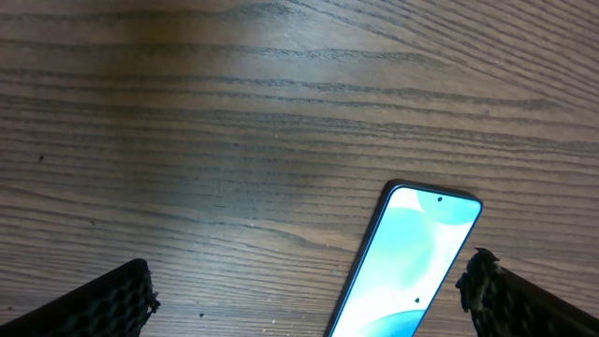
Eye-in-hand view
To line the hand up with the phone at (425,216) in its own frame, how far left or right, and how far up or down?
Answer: 8.5 centimetres to the right / 4.6 centimetres down.
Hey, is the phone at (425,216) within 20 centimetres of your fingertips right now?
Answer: Yes.
